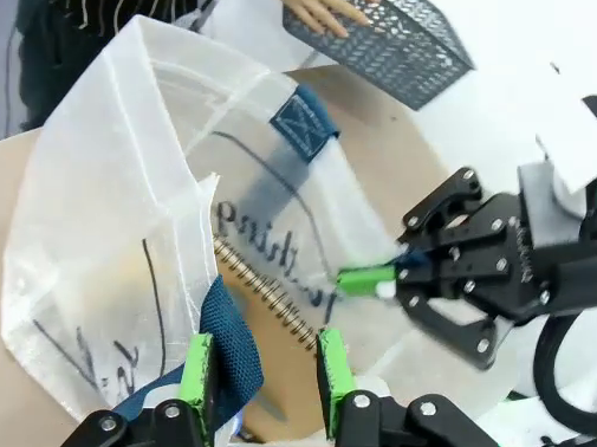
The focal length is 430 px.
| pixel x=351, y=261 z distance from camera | 30 centimetres |
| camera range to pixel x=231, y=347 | 14 centimetres |
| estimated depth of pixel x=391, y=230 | 67 centimetres |
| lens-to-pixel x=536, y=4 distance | 71 centimetres |
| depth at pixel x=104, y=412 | 9 centimetres |
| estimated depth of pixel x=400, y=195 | 73 centimetres |
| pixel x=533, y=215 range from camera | 19 centimetres |
